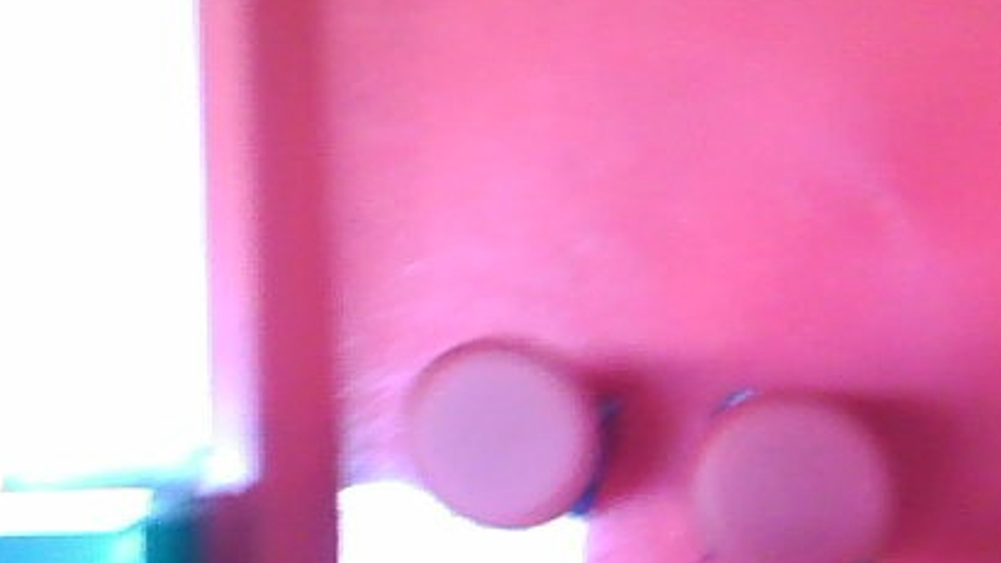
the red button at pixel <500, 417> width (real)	3.5 centimeters
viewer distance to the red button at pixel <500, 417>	22.3 centimeters
